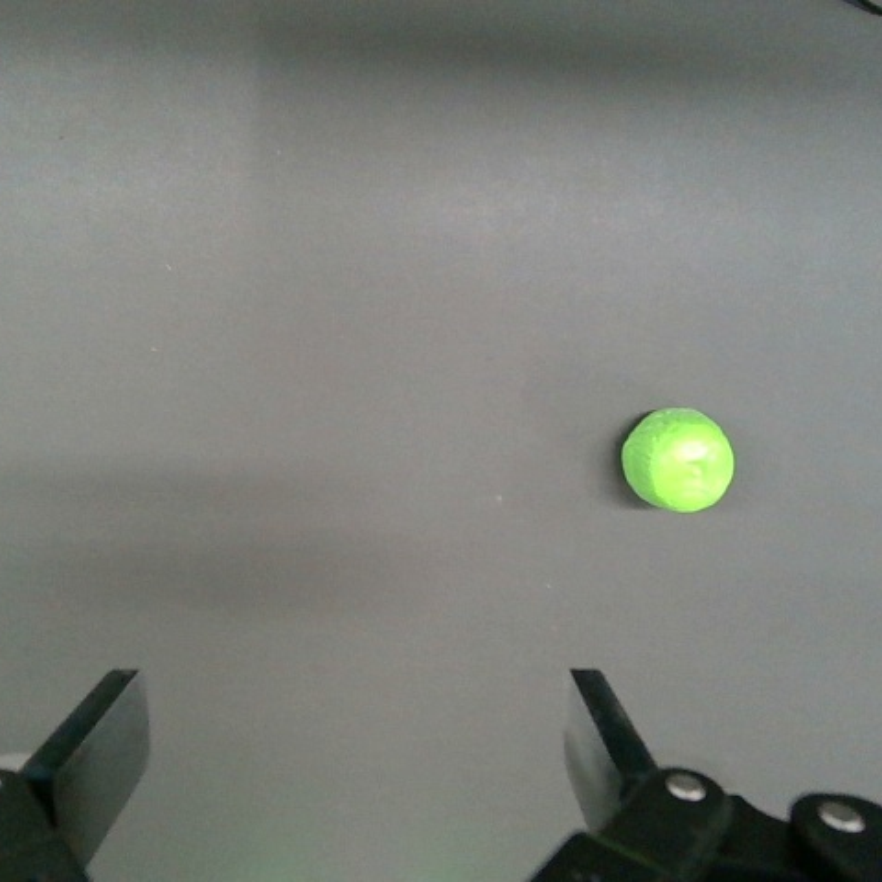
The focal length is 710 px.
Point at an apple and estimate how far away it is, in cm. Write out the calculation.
Location: (678, 462)
Endpoints: (632, 430), (724, 491)
Size in the image = √((724 - 632)² + (491 - 430)²) = 110 px
True size ≈ 7.6 cm
Distance = focal length · true size / size in the image = 710 · 7.6 / 110 = 49.1 cm
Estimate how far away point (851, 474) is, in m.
0.560
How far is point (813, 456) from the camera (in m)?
0.558
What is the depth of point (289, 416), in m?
0.555
